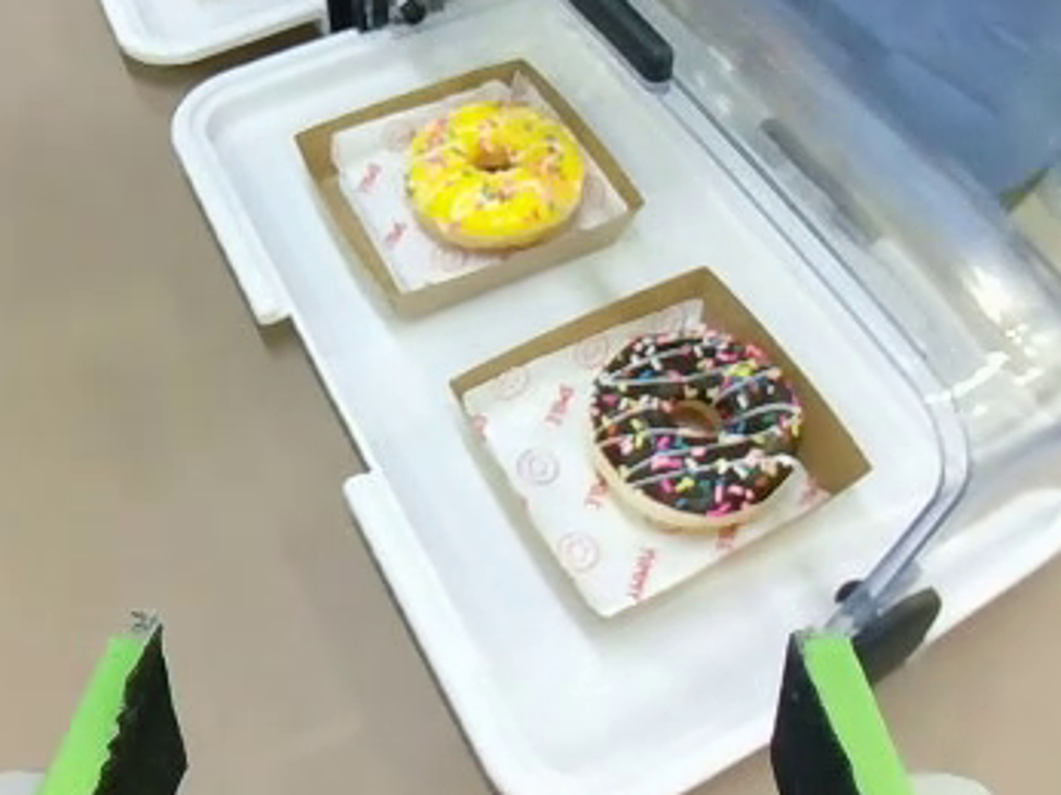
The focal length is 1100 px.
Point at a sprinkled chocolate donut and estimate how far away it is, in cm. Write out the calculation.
Pixel: (695, 414)
Edge pixels: (591, 428), (799, 428)
Apparent span = 799 - 591 = 208 px
Real span: about 9.0 cm
Distance = focal length * real span / apparent span = 1100 * 9.0 / 208 = 47.6 cm
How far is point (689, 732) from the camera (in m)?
0.403
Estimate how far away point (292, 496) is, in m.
0.492
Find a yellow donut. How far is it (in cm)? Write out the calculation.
Pixel: (490, 169)
Edge pixels: (408, 177), (582, 177)
Apparent span = 582 - 408 = 174 px
Real span: about 9.0 cm
Distance = focal length * real span / apparent span = 1100 * 9.0 / 174 = 56.9 cm
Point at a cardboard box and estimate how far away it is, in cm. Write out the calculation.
Pixel: (567, 246)
Edge pixels: (342, 230), (594, 138)
Apparent span = sqrt((594 - 342)^2 + (230 - 138)^2) = 268 px
Real span: about 14.3 cm
Distance = focal length * real span / apparent span = 1100 * 14.3 / 268 = 58.7 cm
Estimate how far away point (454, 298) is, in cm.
53.6
